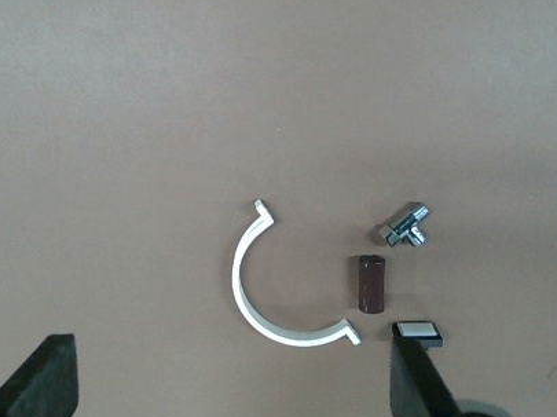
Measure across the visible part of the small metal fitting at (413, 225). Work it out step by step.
Physical size ≈ 5.5 cm
Edges: (390, 245), (428, 213)
Apparent size = √((428 - 390)² + (245 - 213)²) = 50 px
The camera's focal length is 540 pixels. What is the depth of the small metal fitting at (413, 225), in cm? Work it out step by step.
Depth = focal length × physical size / apparent size = 540 × 5.5 / 50 = 59.4 cm
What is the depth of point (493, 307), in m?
0.626
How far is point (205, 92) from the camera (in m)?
0.592
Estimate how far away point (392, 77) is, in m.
0.592
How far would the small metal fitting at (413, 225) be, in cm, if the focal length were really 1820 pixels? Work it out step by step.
Depth = focal length × physical size / apparent size = 1820 × 5.5 / 50 = 200.2 cm
